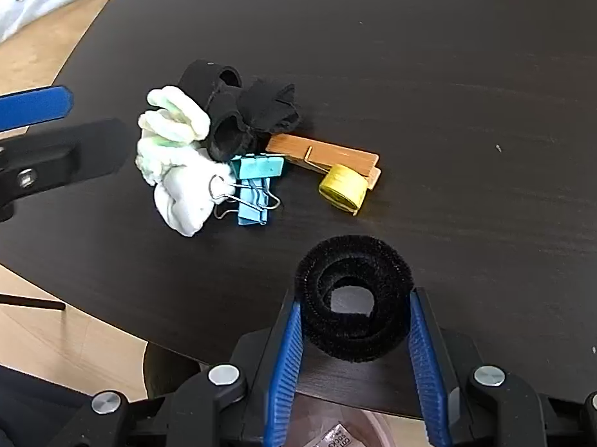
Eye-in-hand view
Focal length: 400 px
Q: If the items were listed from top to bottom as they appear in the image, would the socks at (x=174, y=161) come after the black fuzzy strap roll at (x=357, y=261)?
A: no
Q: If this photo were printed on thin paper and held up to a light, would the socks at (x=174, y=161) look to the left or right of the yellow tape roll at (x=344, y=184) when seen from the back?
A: right
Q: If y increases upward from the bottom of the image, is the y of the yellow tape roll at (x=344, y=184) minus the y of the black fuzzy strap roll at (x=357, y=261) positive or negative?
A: positive
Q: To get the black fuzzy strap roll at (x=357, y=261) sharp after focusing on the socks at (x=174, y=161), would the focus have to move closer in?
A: yes
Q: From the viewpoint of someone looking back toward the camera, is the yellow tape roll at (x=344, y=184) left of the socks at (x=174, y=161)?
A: yes
